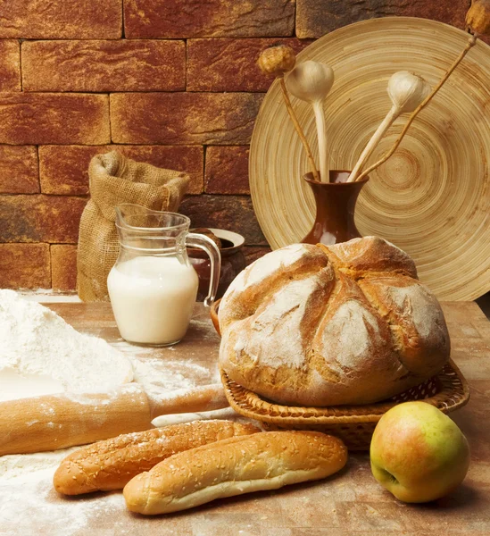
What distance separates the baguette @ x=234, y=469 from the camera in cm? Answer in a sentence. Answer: It's 98.6 cm away.
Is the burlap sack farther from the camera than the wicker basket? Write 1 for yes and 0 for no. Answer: 1
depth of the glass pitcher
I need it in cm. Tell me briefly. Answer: 126.2 cm.
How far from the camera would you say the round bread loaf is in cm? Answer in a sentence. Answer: It's roughly 104.2 cm from the lens.
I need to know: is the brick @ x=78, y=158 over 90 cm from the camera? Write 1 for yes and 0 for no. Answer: 1
